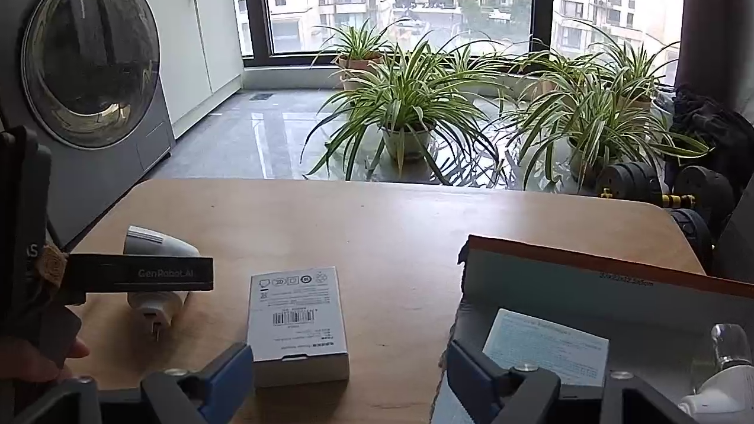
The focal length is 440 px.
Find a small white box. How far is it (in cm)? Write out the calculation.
Pixel: (298, 324)
Edge pixels: (246, 334), (344, 323)
Size in the image = √((344 - 246)² + (334 - 323)²) = 99 px
Physical size ≈ 5.7 cm
Distance from the camera = focal length × physical size / size in the image = 440 × 5.7 / 99 = 25.3 cm
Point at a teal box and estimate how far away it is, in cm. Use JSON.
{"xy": [549, 343], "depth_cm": 21.3}
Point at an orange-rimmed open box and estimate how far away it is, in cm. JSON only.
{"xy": [620, 284], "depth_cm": 23.9}
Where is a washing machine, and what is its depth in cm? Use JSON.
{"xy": [81, 83], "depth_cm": 90.3}
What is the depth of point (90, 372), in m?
0.255
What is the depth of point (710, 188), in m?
0.769
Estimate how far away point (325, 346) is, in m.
0.237
